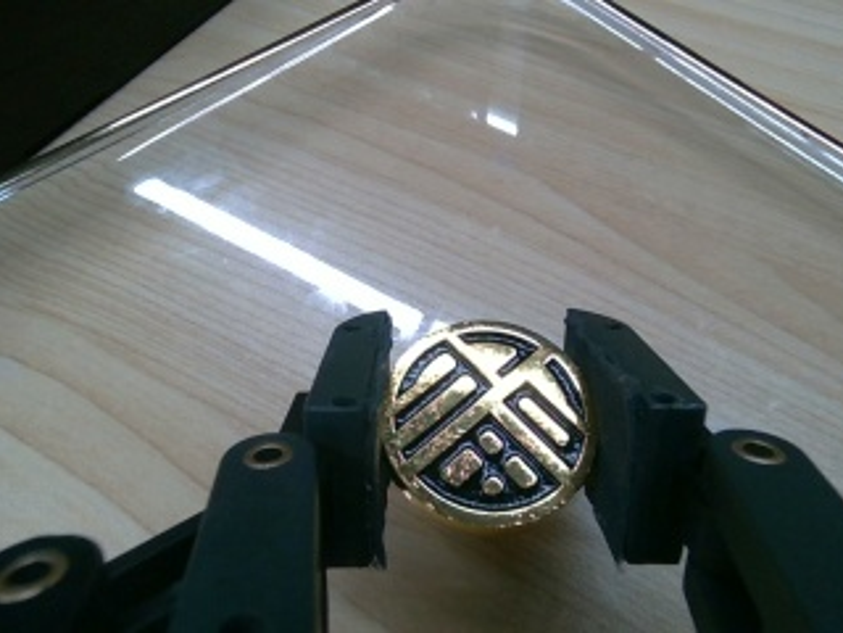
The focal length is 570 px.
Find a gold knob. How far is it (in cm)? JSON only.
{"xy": [486, 425], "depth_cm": 7.6}
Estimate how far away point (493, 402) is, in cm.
7.8
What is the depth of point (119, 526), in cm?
11.3
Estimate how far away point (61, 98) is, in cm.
16.7
